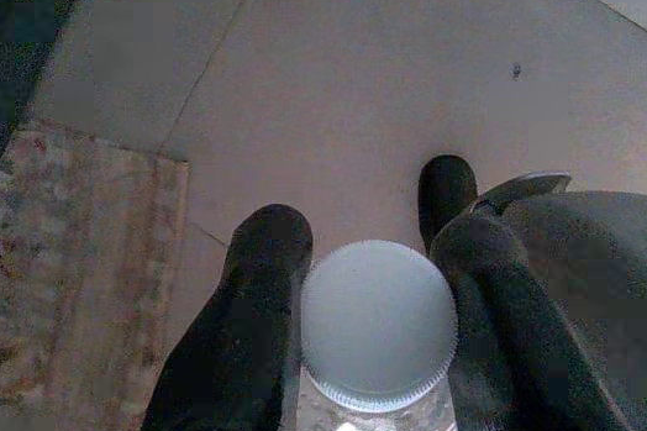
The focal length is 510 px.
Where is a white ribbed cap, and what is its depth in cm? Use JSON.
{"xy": [378, 318], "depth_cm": 8.4}
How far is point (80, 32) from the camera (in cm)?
62.8
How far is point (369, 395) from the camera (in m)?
0.082
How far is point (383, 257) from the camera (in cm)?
8.7
